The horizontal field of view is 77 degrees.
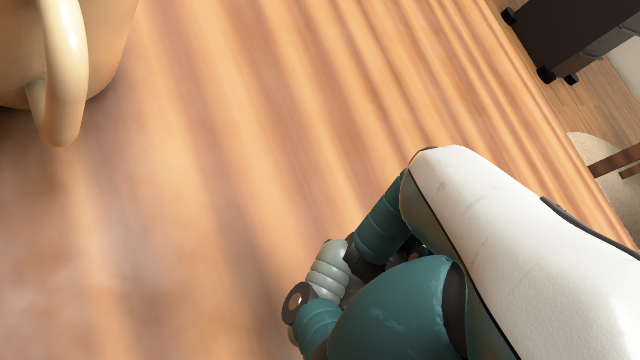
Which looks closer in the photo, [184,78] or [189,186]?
[189,186]

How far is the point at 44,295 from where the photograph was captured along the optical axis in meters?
0.15

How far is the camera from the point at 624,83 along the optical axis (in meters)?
3.04

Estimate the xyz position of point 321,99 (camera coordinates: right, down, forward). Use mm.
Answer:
(1, -58, 290)

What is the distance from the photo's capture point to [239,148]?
0.23 meters

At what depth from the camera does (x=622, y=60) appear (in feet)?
10.02

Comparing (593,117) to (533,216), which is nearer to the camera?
(533,216)

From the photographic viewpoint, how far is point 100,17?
0.15 meters

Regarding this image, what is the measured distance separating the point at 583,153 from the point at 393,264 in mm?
2059

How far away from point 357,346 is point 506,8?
7.981 feet

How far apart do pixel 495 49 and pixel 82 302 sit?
534mm

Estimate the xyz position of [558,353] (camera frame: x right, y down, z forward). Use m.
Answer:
(0.039, 0.028, 0.067)

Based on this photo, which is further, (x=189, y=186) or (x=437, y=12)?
(x=437, y=12)

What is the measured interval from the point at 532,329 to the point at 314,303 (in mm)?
83

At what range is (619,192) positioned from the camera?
1.89m

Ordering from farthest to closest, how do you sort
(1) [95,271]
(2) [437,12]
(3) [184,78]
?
(2) [437,12], (3) [184,78], (1) [95,271]

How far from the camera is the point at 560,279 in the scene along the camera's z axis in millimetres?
73

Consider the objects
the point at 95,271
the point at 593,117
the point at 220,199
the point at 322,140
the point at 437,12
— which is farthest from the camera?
the point at 593,117

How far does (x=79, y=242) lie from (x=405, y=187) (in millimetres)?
133

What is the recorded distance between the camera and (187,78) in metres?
0.23

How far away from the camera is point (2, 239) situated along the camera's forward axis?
0.499ft

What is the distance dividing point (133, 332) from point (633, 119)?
132.76 inches

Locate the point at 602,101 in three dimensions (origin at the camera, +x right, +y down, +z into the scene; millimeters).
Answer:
(1729, -480, 2484)
